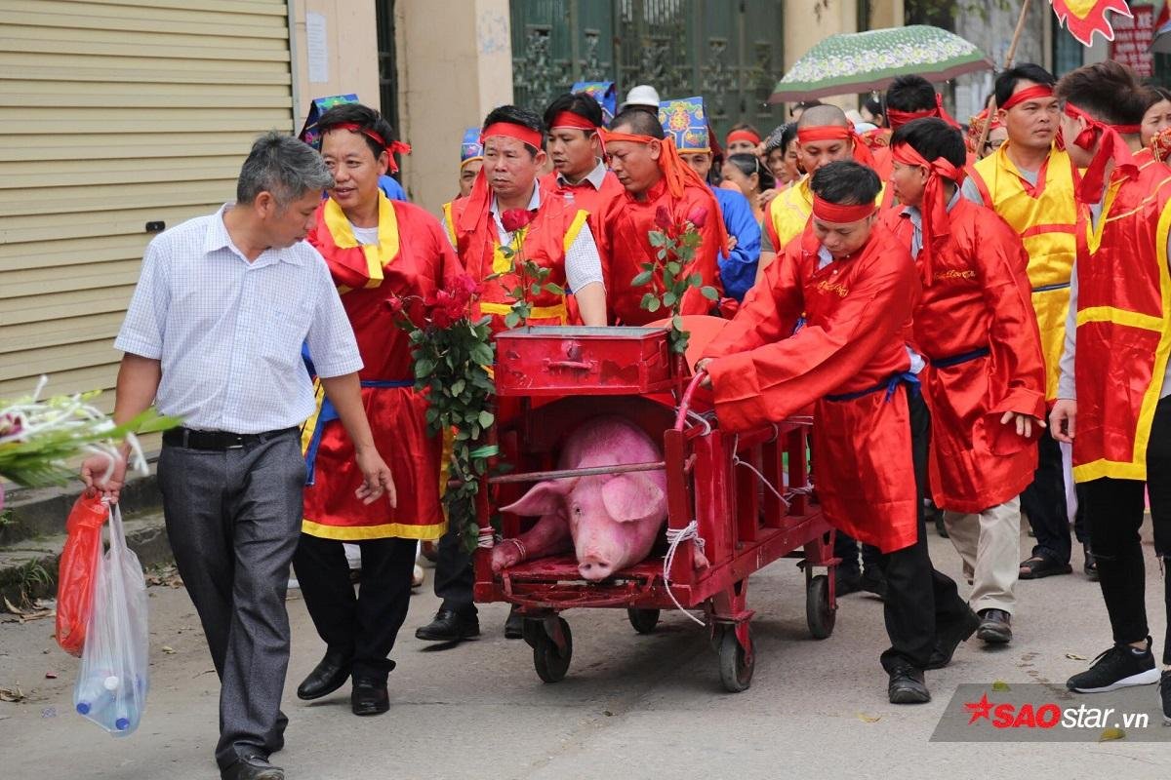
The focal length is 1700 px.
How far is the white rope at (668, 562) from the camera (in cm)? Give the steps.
Opposite edges: (693, 519), (695, 623)
True size ≈ 33.5 cm
Apparent size = √((695 − 693)² + (623 − 519)²) = 104 px
Distance = focal length × true size ÷ apparent size = 1700 × 33.5 ÷ 104 = 547.6 cm
